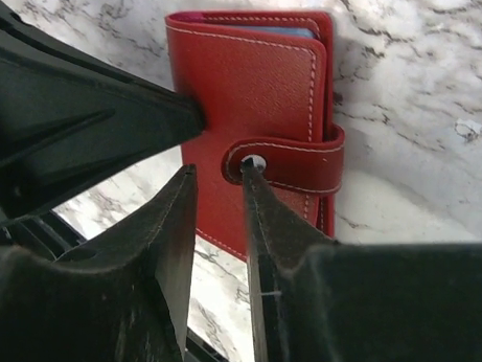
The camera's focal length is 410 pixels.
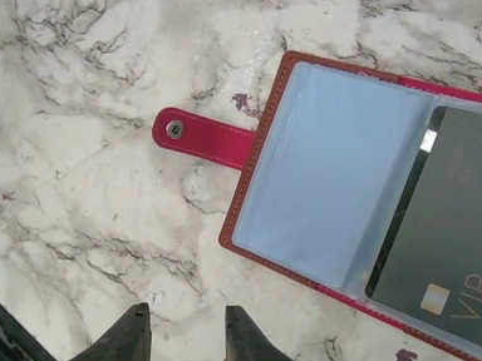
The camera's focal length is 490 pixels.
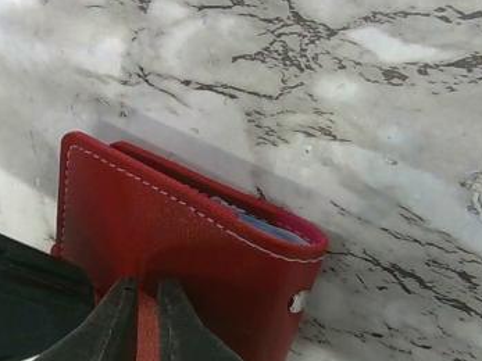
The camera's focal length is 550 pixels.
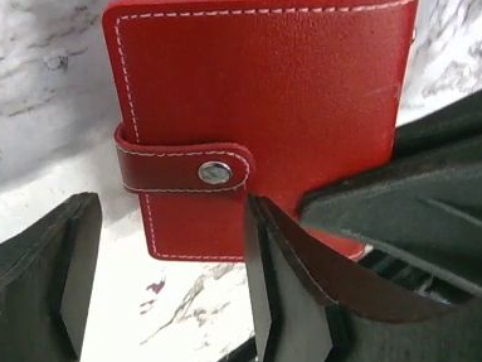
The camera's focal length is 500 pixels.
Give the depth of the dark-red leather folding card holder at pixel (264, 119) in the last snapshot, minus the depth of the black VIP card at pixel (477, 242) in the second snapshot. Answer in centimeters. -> -5.6 centimeters
